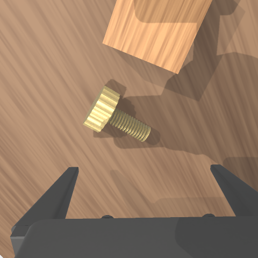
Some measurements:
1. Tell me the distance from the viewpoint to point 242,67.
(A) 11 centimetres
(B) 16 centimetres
B
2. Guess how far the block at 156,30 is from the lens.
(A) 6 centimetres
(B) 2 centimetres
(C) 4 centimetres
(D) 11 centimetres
D
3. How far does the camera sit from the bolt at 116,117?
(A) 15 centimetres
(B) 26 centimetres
A
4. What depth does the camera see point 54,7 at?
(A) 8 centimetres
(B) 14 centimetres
B
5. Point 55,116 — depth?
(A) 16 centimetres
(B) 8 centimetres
A
